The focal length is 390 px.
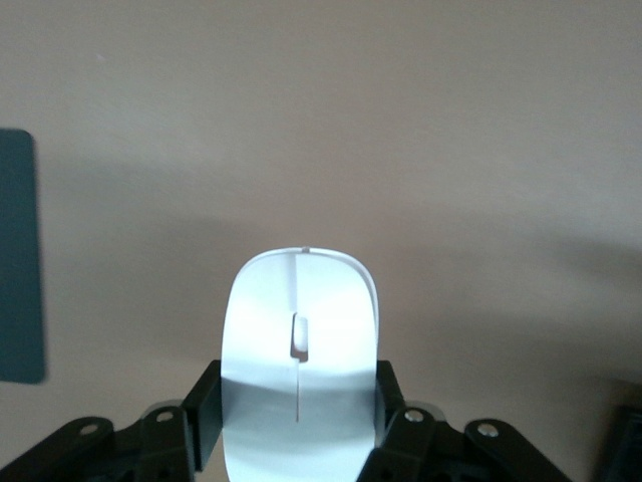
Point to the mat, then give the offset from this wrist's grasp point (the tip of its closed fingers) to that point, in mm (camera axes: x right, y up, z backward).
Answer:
(20,256), offset (-233, 53, -144)

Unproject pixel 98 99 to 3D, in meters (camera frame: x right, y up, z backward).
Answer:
(-0.168, 0.108, -0.287)

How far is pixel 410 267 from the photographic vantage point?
29.1 cm

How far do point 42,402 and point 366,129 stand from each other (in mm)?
348

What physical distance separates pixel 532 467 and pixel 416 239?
8.07 inches

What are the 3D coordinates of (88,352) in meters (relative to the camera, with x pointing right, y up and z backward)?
(-0.194, -0.089, -0.317)

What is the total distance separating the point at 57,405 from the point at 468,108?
0.404 m

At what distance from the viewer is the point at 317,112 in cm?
27.8

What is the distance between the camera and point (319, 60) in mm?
273

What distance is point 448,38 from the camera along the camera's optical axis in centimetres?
26.6

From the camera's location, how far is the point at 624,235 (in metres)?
0.278

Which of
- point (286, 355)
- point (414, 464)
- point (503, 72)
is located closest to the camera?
point (414, 464)

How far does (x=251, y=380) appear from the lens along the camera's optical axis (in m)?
0.142

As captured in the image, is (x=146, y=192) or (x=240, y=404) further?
(x=146, y=192)

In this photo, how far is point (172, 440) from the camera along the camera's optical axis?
100 mm

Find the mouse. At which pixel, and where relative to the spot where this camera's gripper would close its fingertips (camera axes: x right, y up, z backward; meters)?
(299, 352), offset (0.001, 0.023, 0.023)

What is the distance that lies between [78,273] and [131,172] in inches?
3.70

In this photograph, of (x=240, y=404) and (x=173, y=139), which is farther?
(x=173, y=139)

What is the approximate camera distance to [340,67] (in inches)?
10.74
